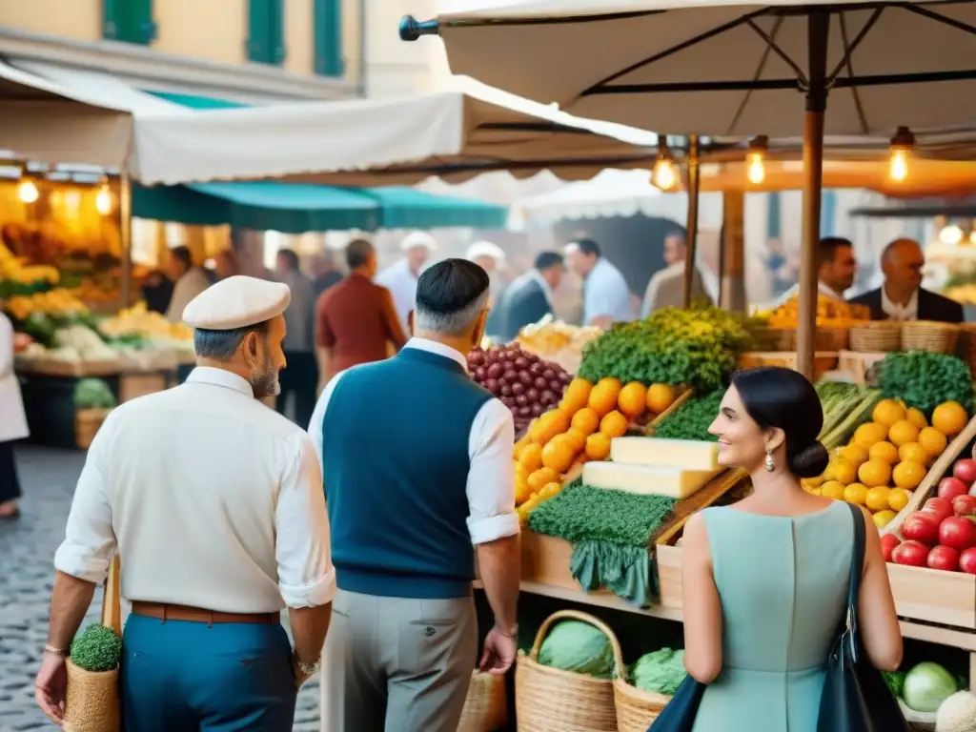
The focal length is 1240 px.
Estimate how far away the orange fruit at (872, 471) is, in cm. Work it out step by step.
Edge pixels: (857, 472), (892, 472)
Real size ~ 13.2 cm
Size in the image = 892 - 857 = 35 px
Distance from the camera = focal length * real size / size in the image = 1240 * 13.2 / 35 = 467.7 cm
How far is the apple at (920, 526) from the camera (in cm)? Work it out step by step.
Edge pixels: (901, 529), (939, 529)
Real size ~ 12.7 cm
Size in the image = 939 - 901 = 38 px
Distance from the camera = focal length * real size / size in the image = 1240 * 12.7 / 38 = 414.4 cm
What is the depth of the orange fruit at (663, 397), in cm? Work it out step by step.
Edge pixels: (646, 396), (677, 396)
Real size ~ 13.5 cm
Size in the image = 677 - 646 = 31 px
Distance from the camera = focal length * real size / size in the image = 1240 * 13.5 / 31 = 540.0 cm
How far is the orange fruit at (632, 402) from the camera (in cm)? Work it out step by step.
Edge pixels: (632, 381), (632, 420)
Real size ~ 16.7 cm
Size in the image = 420 - 381 = 39 px
Distance from the camera = focal length * real size / size in the image = 1240 * 16.7 / 39 = 531.0 cm
